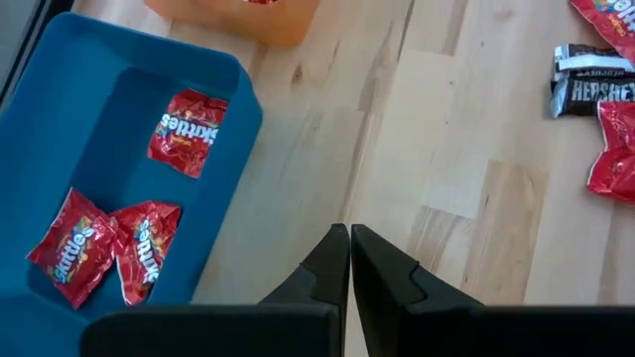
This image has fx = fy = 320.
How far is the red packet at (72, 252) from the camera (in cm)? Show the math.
Physical size ≈ 7.7 cm
Endpoints: (53, 281), (101, 212)
Size in the image = √((101 − 53)² + (281 − 212)²) = 84 px
Distance from the camera = focal length × physical size ÷ size in the image = 320 × 7.7 ÷ 84 = 29.3 cm
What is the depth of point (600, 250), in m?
0.223
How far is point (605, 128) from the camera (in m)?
0.230
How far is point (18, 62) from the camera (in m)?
0.329
